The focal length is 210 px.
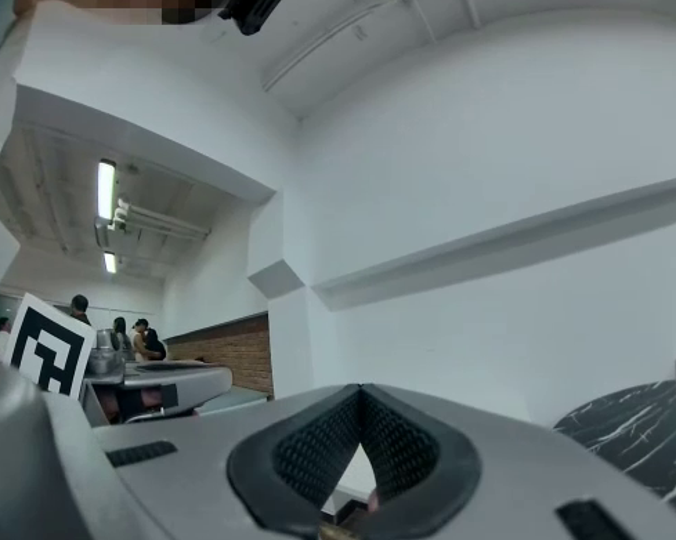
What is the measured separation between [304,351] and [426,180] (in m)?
1.03

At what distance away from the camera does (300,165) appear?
1.46m

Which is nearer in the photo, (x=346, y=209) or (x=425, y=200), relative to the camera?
(x=425, y=200)

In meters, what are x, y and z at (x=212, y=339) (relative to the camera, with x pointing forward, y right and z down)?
(2.346, -1.588, 0.831)

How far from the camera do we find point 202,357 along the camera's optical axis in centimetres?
250.4

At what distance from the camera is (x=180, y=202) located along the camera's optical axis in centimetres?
271.9

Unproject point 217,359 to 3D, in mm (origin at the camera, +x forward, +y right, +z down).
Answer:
(2182, -1443, 1029)

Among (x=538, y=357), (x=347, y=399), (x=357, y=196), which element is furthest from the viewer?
(x=357, y=196)

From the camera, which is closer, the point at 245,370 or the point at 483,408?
the point at 483,408

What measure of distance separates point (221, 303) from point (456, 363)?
2076 millimetres

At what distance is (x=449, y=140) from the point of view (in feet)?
2.61

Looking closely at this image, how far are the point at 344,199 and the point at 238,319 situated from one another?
1.39 m

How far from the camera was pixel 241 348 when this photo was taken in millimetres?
1869

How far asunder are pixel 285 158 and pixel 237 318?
1.36m

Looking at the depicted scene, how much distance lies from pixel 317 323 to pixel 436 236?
76.2cm

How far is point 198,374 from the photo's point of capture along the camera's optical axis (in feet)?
0.48

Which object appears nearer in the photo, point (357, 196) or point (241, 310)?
point (357, 196)

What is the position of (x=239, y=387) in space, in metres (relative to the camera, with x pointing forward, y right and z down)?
(1.769, -0.978, 1.118)

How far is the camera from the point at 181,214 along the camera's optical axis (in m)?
2.87

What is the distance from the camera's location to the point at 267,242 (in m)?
1.24

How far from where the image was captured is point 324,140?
1.36m

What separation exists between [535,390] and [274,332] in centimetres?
139.2

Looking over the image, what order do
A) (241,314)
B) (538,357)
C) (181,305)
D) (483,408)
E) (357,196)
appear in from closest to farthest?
1. (538,357)
2. (483,408)
3. (357,196)
4. (241,314)
5. (181,305)
